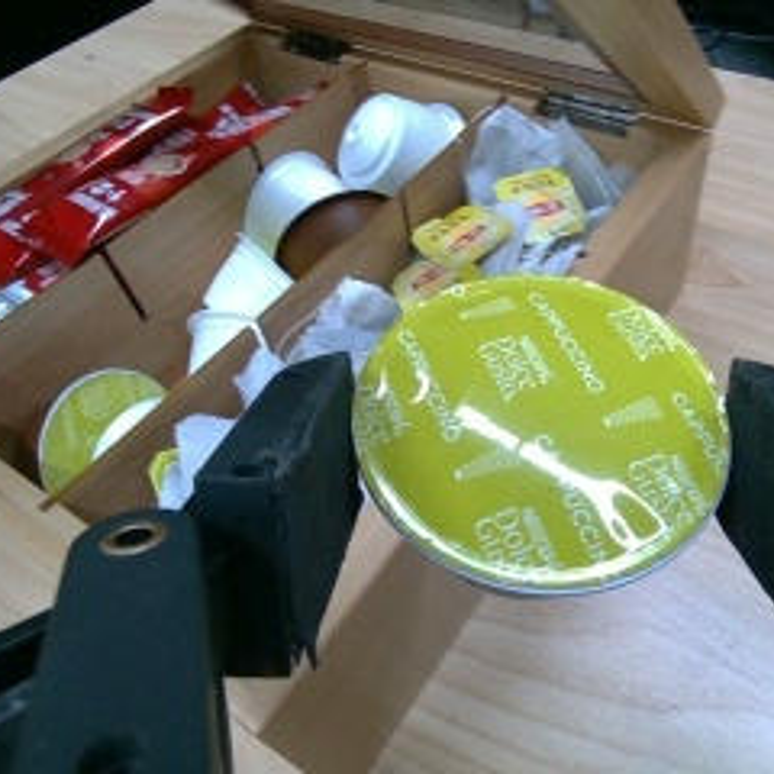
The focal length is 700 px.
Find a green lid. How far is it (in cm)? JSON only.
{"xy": [536, 424], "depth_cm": 8.7}
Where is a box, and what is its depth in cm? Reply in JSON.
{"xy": [104, 320], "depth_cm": 23.5}
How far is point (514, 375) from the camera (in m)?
0.092
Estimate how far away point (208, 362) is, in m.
0.189
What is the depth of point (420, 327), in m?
0.097
